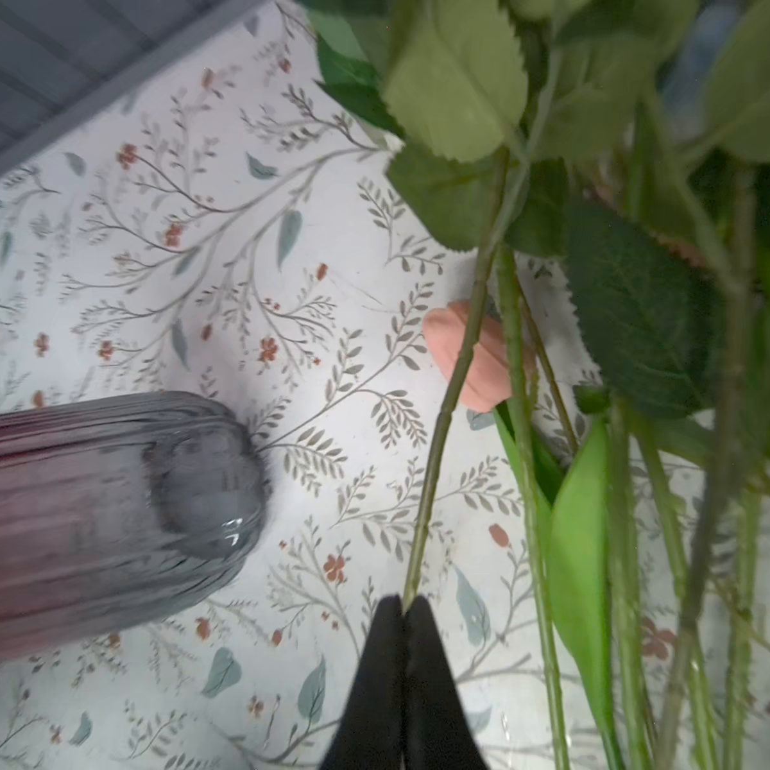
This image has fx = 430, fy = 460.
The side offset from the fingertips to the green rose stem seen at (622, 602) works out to seven centimetres to the right.
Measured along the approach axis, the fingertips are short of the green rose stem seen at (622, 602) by three centimetres.
